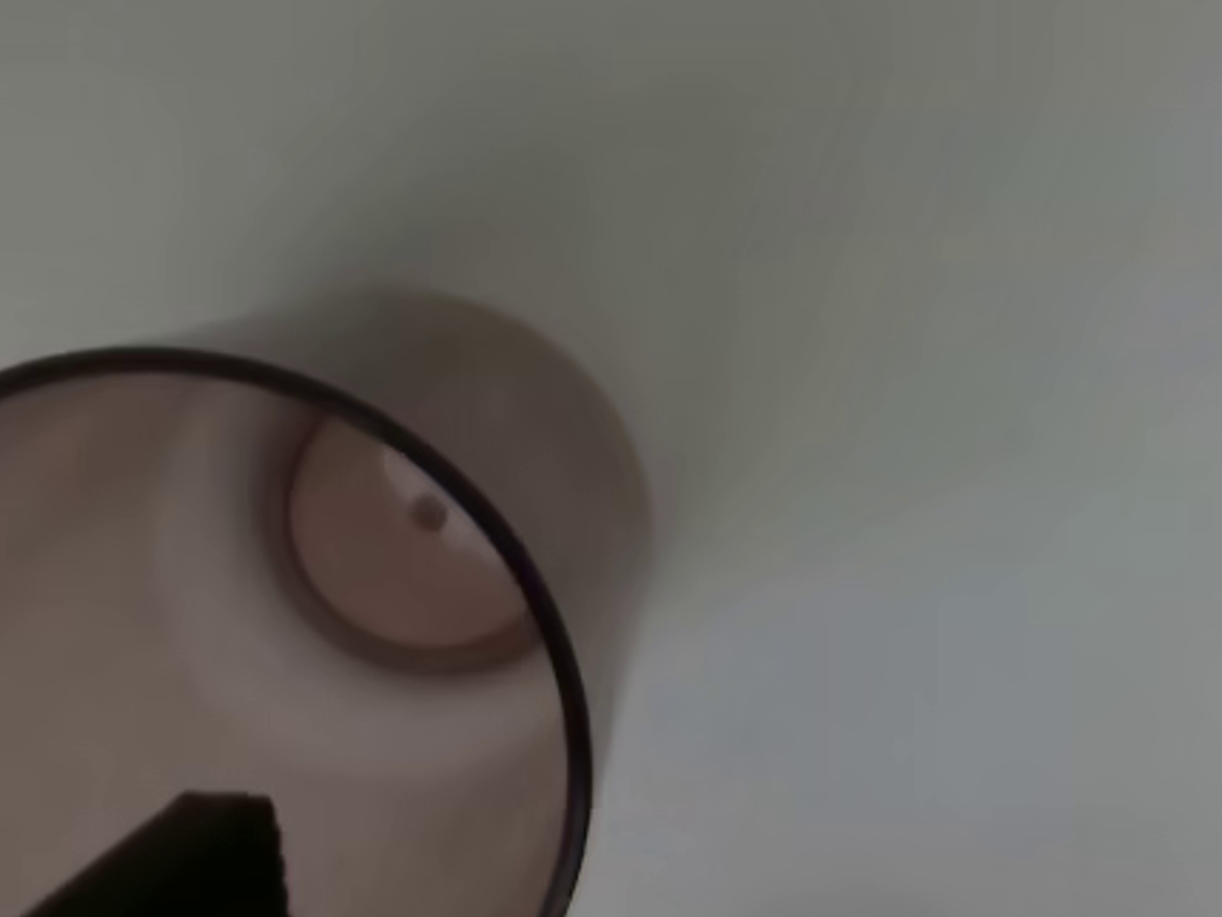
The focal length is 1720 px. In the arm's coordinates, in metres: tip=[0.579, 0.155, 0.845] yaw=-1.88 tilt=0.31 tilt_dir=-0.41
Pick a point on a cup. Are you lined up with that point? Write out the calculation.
Cup: at (226, 659)
Going straight down, the gripper lands at: (809, 559)
Offset right in the image ~ -0.074 m
Offset up in the image ~ -0.010 m
Image right, in the arm's axes = (cos(yaw), sin(yaw)) = (cos(-1.88), sin(-1.88)) = (-0.304, -0.953)
Image up, in the arm's axes = (-sin(yaw), cos(yaw)) = (0.953, -0.304)
Move = offset right * image right + offset up * image up = -0.074 * (-0.304, -0.953) + (-0.010) * (0.953, -0.304) = (0.013, 0.074) m
New position = tip + move = (0.579, 0.155) + (0.013, 0.074) = (0.592, 0.229) m
Length of the move = sqrt(0.013**2 + 0.074**2) = 0.075 m
Lined up (within 0.02 m)? 0.075 >= 0.02, so no
